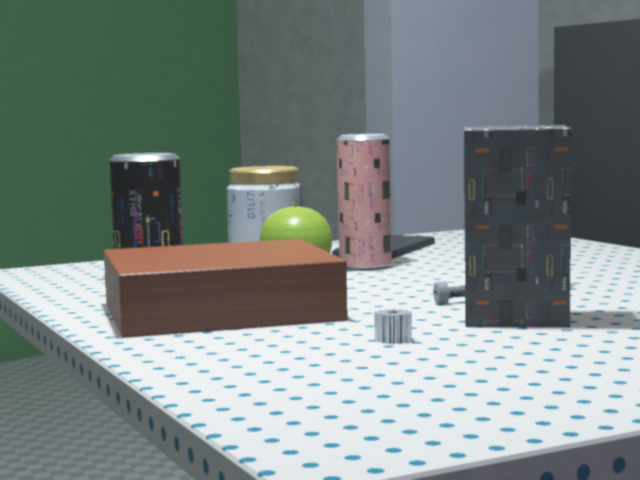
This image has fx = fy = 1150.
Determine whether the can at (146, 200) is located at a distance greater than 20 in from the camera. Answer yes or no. Yes.
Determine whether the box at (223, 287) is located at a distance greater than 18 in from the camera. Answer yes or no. Yes.
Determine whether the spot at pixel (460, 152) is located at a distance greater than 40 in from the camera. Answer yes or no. Yes.
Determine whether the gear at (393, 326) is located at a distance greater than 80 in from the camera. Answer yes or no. No.
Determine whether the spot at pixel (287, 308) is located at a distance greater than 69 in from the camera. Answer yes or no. No.
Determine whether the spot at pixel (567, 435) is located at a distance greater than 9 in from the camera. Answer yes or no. Yes.
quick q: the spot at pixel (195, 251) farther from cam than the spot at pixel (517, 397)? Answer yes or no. Yes.
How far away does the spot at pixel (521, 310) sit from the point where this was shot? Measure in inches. 33.6 in.
